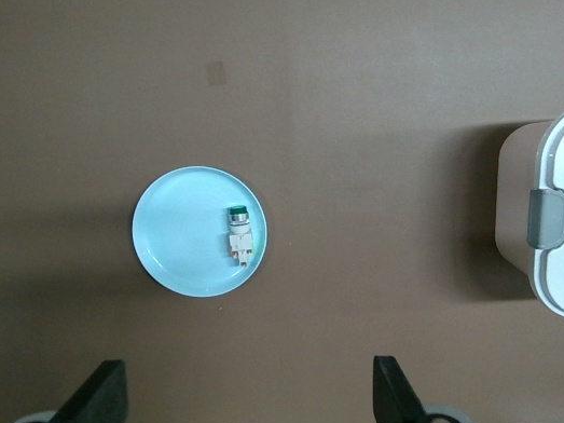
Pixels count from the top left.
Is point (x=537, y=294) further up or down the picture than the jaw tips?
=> up
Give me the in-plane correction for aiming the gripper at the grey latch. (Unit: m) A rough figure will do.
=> 0.29 to the right / 0.03 up
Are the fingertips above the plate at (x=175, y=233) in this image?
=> no
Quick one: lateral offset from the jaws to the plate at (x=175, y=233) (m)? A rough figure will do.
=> 0.13 to the left
